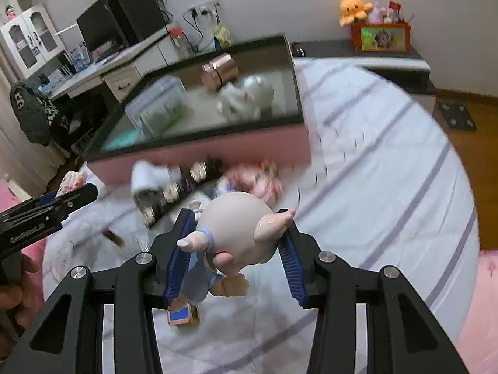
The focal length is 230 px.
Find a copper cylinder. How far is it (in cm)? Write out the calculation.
Position in the image: (220, 71)
Endpoints: (201, 82), (235, 63)
Apparent size = √((235 - 201)² + (82 - 63)²) = 39 px
Actual size ≈ 6.4 cm
Distance = focal length × actual size / apparent size = 230 × 6.4 / 39 = 37.7 cm
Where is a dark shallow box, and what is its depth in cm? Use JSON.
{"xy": [277, 137], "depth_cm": 19.4}
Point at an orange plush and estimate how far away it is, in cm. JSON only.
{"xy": [353, 9], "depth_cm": 82.6}
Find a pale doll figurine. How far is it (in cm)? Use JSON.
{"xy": [238, 232], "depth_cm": 9.3}
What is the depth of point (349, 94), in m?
0.26
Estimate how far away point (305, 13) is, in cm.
107.6
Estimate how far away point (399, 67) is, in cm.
78.0
